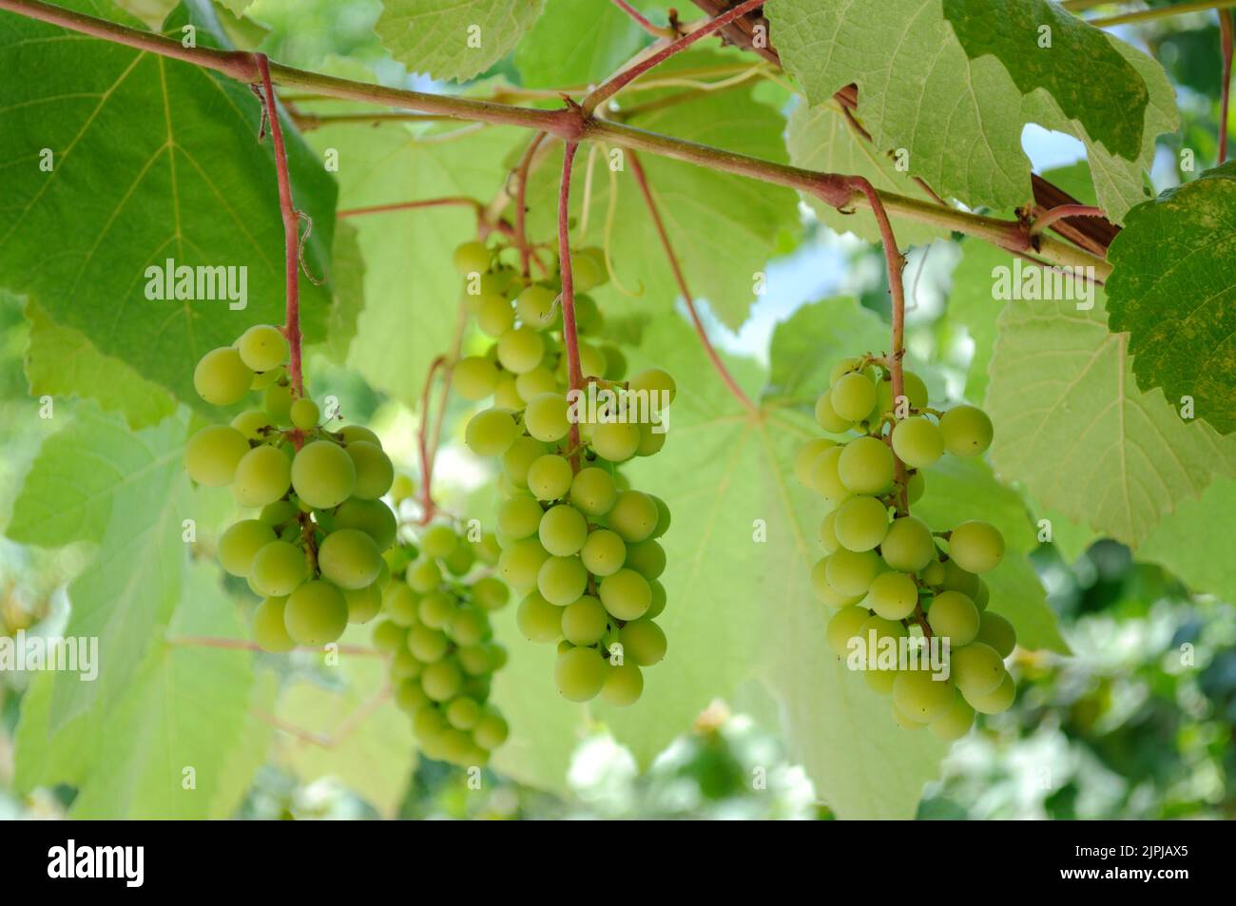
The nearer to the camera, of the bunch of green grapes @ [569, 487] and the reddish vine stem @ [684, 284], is the bunch of green grapes.
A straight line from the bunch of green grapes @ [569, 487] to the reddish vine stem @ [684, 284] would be 18.3 cm long.
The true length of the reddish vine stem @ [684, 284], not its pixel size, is 11.6 cm.
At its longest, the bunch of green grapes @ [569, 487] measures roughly 14.4 cm.
